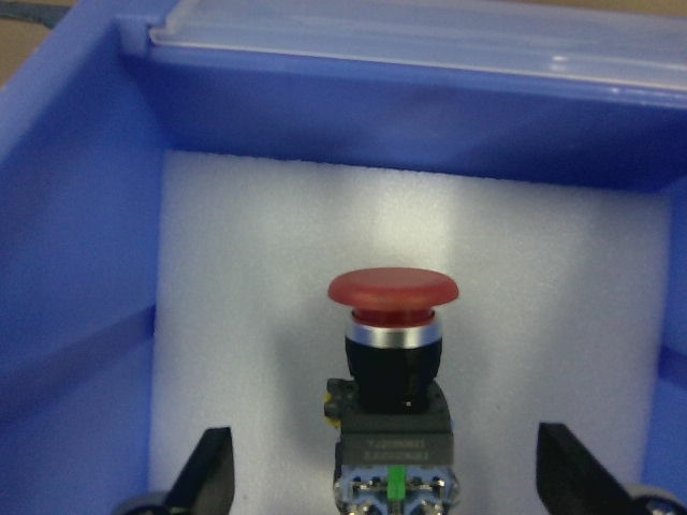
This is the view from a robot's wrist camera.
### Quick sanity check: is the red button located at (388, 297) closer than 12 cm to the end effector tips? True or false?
True

